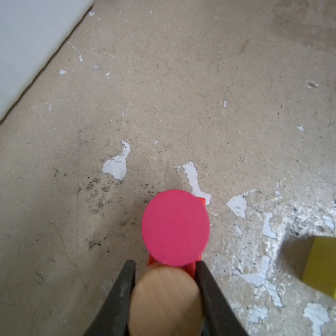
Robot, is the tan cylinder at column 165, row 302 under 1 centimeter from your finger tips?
No
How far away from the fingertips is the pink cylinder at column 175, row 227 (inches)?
1.2
